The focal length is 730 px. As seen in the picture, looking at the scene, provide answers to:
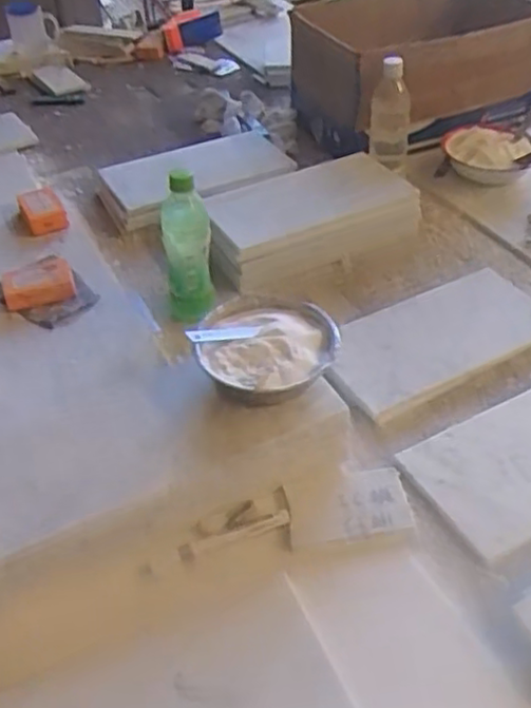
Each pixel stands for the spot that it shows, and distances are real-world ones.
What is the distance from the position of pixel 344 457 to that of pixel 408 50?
0.72m

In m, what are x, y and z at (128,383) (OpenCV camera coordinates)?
(-0.155, 0.033, 0.822)

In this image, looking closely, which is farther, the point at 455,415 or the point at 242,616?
the point at 455,415

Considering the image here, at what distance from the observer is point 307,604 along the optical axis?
0.66m

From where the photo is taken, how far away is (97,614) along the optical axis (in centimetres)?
67.4

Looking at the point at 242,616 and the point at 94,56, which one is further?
the point at 94,56

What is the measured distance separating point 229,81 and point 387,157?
0.56 metres

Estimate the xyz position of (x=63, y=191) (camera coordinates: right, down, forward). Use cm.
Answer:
(-35.5, -28.7, 127.8)

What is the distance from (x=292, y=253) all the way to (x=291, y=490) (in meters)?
0.40

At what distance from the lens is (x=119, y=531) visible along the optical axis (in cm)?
67.1

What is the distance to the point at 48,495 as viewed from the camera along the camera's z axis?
27.57 inches

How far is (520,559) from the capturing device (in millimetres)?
690

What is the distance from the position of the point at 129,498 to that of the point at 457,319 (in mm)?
489

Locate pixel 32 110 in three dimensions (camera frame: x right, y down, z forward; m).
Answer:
(-0.509, -0.532, 1.580)

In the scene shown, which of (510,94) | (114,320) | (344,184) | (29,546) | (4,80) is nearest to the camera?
(29,546)

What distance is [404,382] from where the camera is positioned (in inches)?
34.41

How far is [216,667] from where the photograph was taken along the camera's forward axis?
62.3cm

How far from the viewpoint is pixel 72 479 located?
0.71m

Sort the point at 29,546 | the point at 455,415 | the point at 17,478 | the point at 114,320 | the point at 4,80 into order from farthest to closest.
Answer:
the point at 4,80
the point at 114,320
the point at 455,415
the point at 17,478
the point at 29,546

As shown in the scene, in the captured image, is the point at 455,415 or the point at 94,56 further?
the point at 94,56

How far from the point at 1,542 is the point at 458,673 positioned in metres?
0.41

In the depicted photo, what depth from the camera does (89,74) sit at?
173.7 centimetres

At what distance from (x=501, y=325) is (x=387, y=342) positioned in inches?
5.98
